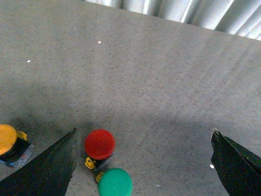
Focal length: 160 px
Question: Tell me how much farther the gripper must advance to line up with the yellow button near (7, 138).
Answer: ~5.9 cm

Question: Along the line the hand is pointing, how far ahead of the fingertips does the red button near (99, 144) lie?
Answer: ~6.6 cm

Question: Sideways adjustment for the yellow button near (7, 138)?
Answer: left by 14.8 cm

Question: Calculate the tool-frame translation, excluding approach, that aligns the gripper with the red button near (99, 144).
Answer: left by 4.6 cm, down by 7.4 cm

